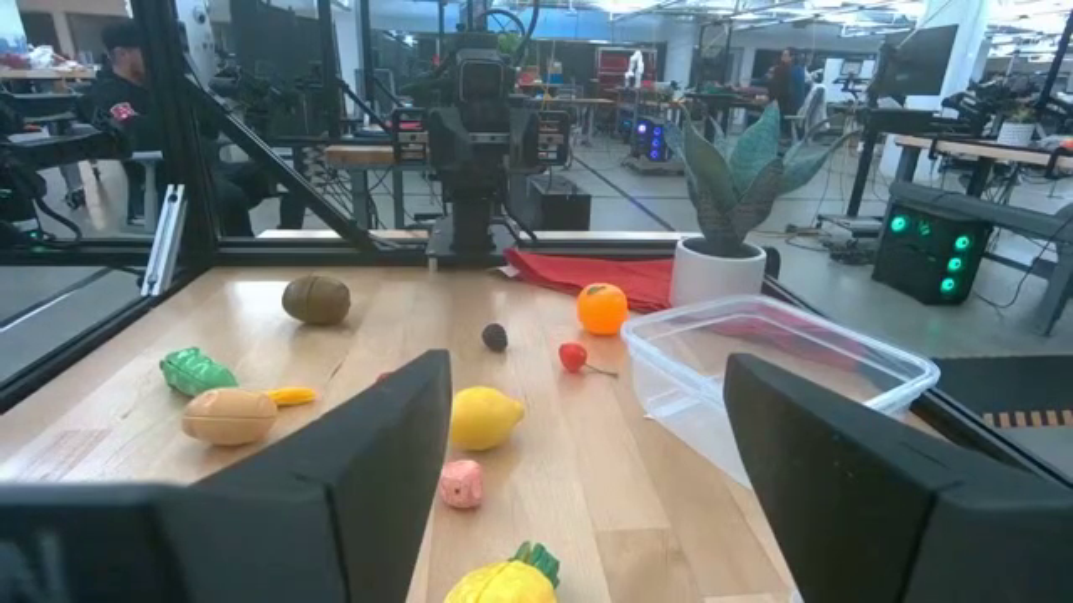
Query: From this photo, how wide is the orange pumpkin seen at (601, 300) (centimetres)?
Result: Around 5.1 centimetres
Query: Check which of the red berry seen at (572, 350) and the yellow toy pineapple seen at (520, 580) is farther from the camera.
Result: The red berry
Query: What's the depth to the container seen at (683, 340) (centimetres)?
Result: Around 45.6 centimetres
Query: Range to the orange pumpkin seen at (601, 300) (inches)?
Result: Around 21.7 inches
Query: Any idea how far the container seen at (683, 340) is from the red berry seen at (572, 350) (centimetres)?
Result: Around 9.7 centimetres
